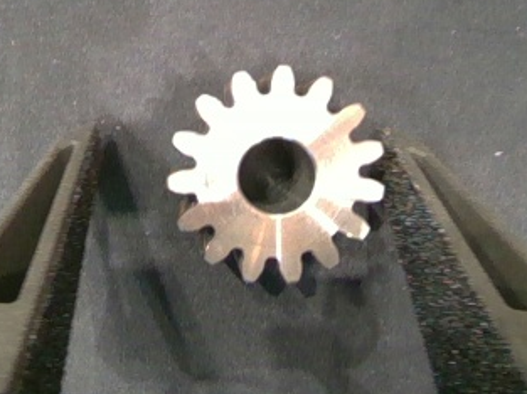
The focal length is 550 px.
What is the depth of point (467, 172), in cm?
13.6
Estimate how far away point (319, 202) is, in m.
0.108
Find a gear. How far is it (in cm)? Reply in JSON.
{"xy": [276, 184], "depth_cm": 12.9}
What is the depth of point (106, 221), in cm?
13.4
